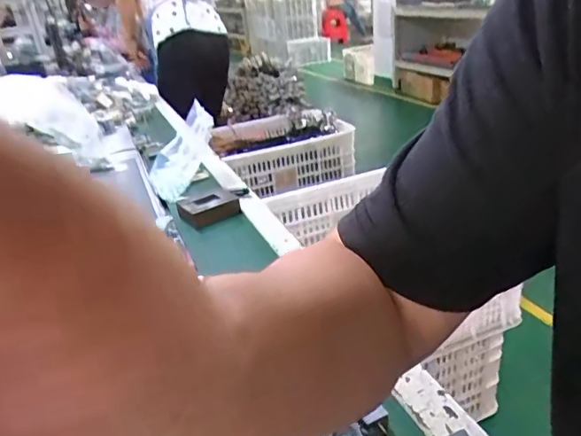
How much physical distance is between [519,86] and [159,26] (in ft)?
6.825

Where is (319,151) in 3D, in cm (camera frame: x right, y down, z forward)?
(8.8, -20.5, 151.3)

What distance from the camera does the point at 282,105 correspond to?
8.806 feet

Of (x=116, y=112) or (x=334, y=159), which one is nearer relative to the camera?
(x=116, y=112)

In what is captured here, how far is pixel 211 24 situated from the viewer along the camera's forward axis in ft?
7.295

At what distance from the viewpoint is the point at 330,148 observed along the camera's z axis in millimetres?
1531

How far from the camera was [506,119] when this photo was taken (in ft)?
0.791

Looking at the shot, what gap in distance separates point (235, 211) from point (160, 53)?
64.51 inches

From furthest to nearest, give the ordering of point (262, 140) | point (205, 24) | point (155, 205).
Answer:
point (205, 24) > point (262, 140) > point (155, 205)

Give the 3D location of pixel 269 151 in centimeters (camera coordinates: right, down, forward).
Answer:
(-6.1, -19.2, 143.8)

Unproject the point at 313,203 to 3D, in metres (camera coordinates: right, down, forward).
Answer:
(0.053, -0.034, 1.154)

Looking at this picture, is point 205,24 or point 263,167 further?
point 205,24

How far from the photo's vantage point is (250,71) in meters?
2.826

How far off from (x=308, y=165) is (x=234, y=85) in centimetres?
143.6

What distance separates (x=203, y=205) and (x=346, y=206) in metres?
0.526

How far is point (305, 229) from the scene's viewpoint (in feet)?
3.874

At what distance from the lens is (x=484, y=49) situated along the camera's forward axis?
24.9 centimetres

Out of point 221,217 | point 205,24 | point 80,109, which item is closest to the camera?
point 221,217

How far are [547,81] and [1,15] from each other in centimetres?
235.5

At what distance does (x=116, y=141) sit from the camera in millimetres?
1219

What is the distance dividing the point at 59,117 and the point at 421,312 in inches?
38.94

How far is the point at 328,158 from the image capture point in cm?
153.9

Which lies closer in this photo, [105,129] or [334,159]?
[105,129]
